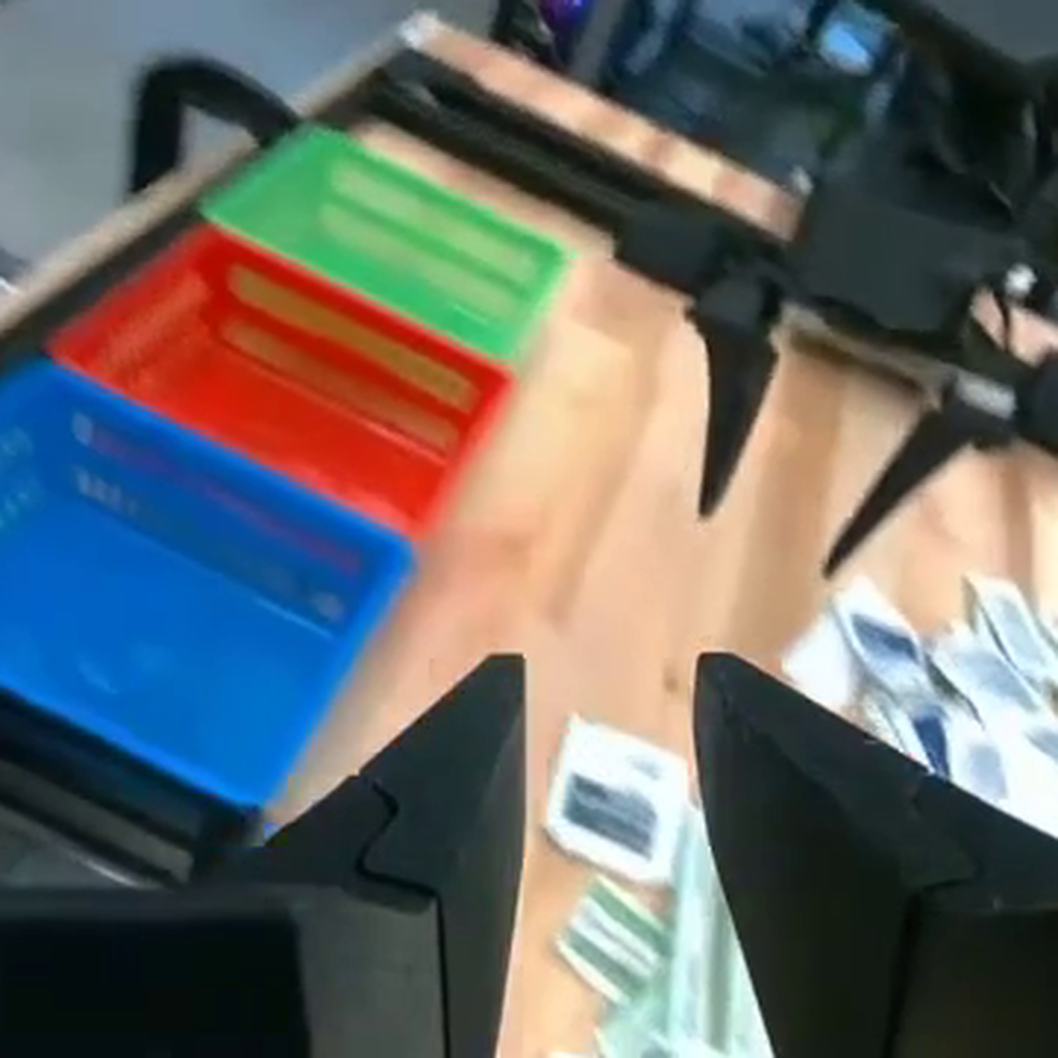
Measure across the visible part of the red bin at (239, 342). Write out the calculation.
True size ≈ 16.1 cm
Edge pixels: (123, 285), (468, 458)
Size in the image = √((468 − 123)² + (458 − 285)²) = 386 px
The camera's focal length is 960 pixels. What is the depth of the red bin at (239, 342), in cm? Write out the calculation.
Depth = focal length × true size / size in the image = 960 × 16.1 / 386 = 40.0 cm
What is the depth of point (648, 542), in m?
0.461
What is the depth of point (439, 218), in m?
0.505
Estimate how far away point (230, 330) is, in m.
0.440
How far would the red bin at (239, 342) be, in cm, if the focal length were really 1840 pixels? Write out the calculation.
Depth = focal length × true size / size in the image = 1840 × 16.1 / 386 = 76.7 cm
